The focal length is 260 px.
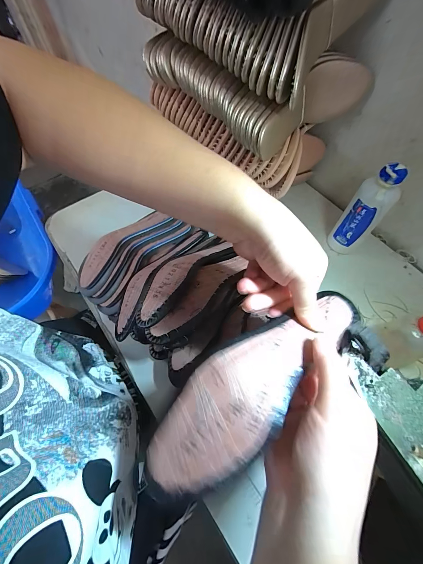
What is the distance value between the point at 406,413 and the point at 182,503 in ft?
1.113

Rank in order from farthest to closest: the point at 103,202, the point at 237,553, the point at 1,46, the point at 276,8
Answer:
the point at 103,202 → the point at 237,553 → the point at 276,8 → the point at 1,46

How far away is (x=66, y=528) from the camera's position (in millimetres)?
147

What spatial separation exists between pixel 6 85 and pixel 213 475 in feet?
1.016

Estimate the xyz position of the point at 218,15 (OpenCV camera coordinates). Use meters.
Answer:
(0.007, -0.288, 0.280)

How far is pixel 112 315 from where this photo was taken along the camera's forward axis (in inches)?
17.42

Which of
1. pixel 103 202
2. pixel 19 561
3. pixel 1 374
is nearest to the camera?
pixel 19 561

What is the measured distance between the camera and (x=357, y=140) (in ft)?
1.462

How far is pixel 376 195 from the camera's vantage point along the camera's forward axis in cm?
37.5

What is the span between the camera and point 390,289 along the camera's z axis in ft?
1.501

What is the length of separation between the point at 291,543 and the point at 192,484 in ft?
0.218

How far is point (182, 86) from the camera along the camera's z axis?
1.241 feet

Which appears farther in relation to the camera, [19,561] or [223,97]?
[223,97]

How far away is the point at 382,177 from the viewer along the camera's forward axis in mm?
362

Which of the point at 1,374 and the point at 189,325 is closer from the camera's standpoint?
the point at 1,374

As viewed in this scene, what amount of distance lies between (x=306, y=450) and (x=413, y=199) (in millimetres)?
451

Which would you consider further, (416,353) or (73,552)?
(416,353)

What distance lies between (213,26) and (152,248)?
308 mm

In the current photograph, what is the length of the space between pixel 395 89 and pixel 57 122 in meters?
0.448

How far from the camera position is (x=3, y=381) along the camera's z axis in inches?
6.30

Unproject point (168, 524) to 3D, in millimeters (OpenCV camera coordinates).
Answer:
(-61, 343, 367)

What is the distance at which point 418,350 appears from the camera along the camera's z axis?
1.064ft

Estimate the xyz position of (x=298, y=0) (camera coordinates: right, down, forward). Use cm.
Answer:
(7.9, -25.4, 23.4)
